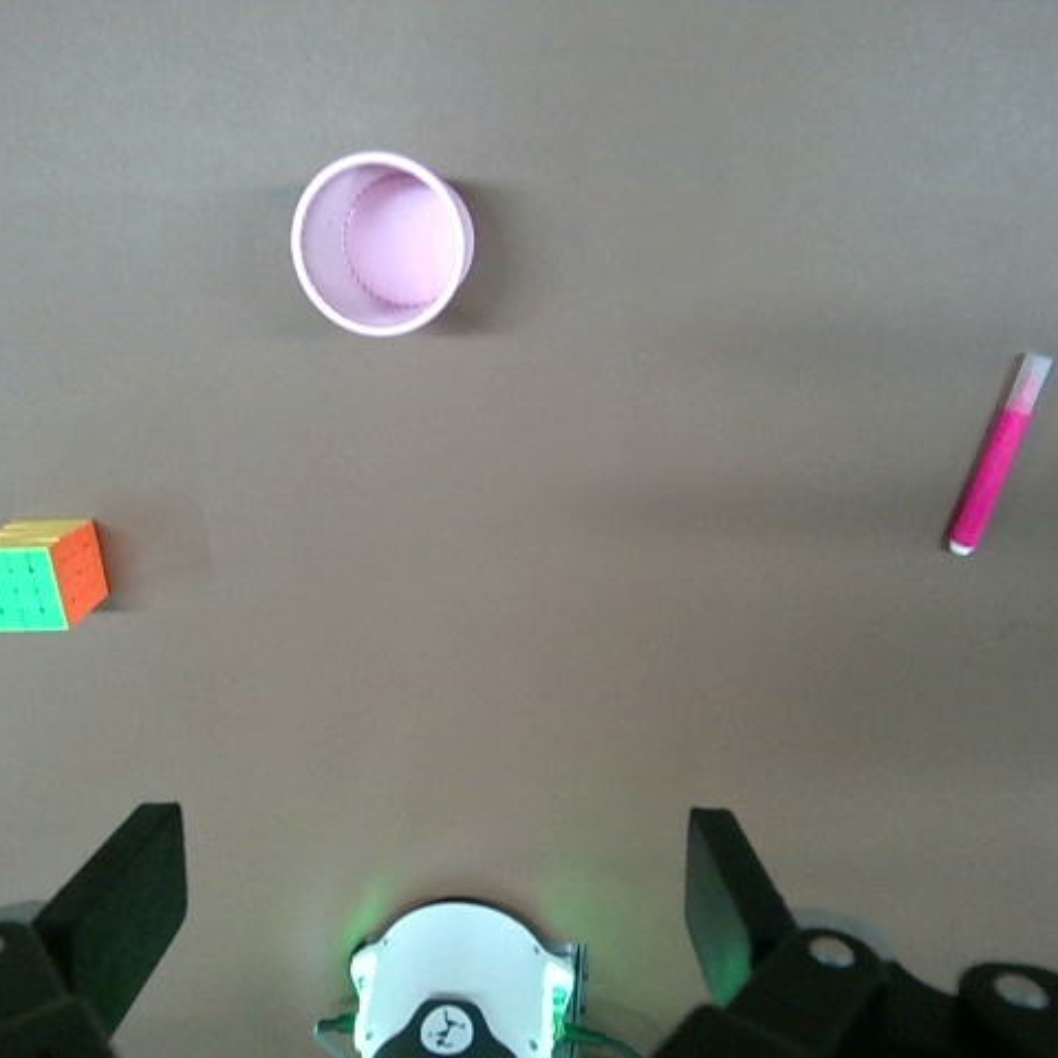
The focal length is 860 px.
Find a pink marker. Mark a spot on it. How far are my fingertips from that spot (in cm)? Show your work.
Where the fingertips would meet: pixel (435, 861), depth ≈ 16.4 cm
Pink marker: pixel (997, 450), depth ≈ 54.3 cm
Forward = object depth − fingertip depth = 54.3 − 16.4 = 37.9 cm
Right of the fingertips ≈ 33.6 cm
Down from the fingertips ≈ -11.8 cm
Distance = √(forward² + right² + down²) = √(37.9² + 33.6² + (-11.8)²) = 52.0 cm
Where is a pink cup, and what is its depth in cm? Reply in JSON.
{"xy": [384, 245], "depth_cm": 52.4}
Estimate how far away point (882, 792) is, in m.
0.643
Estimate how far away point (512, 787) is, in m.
0.661
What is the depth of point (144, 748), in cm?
67.0
